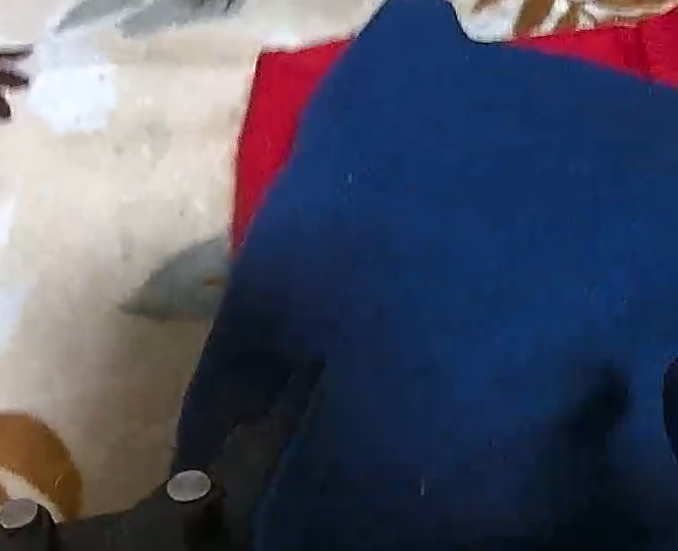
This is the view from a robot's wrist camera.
Estimate the camera's range to the spot at <467, 18>. Use inches.
About 9.4 inches
How far are the spot at <665, 297> and the spot at <241, 380> from each other, in inches?
About 4.2 inches
Let me know the depth of the spot at <578, 298>. Use inches.
About 5.6 inches
How much distance separates the camera from the spot at <241, 380>, in inches?
About 5.7 inches
